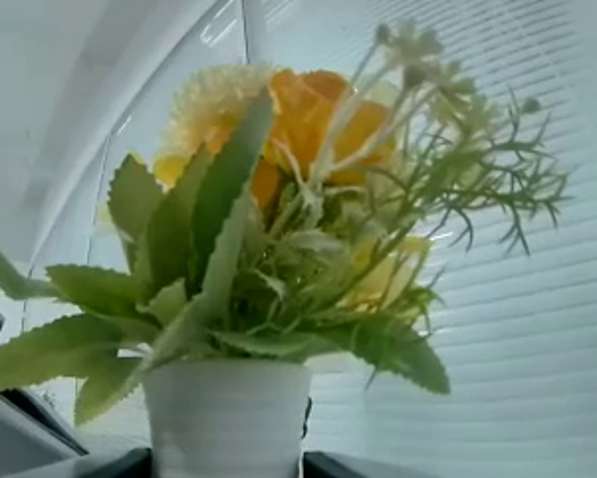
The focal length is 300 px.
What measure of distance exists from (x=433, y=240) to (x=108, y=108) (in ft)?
6.799

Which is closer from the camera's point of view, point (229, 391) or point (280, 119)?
point (229, 391)

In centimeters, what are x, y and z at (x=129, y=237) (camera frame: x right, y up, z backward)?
(-5.1, 0.2, -8.4)

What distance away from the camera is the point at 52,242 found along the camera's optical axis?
6.546 feet

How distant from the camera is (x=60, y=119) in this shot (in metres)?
2.191

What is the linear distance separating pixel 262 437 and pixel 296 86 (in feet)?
0.384

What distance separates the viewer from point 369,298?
0.341 feet

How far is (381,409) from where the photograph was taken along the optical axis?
13.76 inches

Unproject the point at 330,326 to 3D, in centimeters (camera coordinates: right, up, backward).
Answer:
(1.1, -2.8, -9.7)

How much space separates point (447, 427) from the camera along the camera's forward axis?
11.87 inches

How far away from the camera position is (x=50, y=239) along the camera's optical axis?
84.46 inches

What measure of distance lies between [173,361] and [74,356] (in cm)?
3.5

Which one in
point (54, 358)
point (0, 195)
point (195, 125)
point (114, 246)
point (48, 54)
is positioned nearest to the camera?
point (54, 358)

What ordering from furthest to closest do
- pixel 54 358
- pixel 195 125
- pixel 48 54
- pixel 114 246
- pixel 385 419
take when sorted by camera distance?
pixel 48 54
pixel 114 246
pixel 385 419
pixel 195 125
pixel 54 358

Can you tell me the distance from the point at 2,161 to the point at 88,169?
6.092ft

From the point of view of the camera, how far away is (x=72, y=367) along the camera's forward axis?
2.69 inches

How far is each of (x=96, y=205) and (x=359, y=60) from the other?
138.0 centimetres

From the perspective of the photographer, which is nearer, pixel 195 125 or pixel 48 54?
pixel 195 125

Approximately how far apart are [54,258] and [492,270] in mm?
2513

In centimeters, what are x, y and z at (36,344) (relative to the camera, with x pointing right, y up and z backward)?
(-8.0, -2.9, -6.6)

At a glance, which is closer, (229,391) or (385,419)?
(229,391)

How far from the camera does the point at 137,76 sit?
1.448 meters

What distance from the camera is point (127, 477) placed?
0.056m
